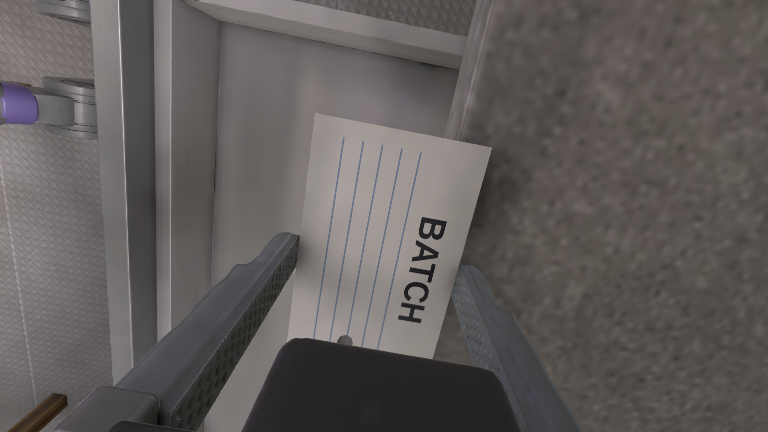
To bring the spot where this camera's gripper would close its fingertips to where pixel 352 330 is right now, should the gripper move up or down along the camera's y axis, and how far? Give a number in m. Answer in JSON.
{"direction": "down", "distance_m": 0.035}

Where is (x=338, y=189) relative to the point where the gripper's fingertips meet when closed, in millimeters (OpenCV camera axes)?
(-17, -35, -14)

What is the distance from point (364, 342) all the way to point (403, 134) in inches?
4.18

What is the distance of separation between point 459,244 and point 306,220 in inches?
2.81

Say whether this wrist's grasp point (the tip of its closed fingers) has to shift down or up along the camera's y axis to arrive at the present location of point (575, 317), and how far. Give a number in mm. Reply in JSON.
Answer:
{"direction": "down", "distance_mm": 38}

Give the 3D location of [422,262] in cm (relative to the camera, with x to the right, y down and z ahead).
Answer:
(1.8, 2.2, 16.3)

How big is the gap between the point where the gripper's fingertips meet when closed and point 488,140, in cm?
8.6

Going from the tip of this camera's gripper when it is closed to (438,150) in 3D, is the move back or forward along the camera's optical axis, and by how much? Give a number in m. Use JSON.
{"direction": "back", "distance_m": 0.020}

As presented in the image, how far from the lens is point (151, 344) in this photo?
0.30 m

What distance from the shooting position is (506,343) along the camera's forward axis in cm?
10.9

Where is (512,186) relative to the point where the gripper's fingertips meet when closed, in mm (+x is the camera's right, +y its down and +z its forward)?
(72, -40, 18)

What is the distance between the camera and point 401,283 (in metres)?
0.17

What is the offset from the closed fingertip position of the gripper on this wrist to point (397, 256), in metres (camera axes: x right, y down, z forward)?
(0.010, -0.005, -0.004)

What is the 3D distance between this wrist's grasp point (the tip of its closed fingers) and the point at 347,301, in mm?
24

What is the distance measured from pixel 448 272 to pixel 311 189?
0.246 ft

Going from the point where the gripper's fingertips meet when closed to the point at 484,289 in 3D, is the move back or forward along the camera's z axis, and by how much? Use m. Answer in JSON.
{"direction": "back", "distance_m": 0.023}

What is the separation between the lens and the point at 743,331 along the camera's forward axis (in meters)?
0.21

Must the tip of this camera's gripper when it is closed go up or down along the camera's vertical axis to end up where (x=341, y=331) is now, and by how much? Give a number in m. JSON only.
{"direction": "down", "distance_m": 0.035}

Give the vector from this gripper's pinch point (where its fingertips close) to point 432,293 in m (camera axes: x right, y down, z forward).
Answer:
(0.027, 0.014, 0.001)

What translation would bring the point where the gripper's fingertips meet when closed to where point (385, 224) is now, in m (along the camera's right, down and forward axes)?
(0.004, -0.020, -0.009)
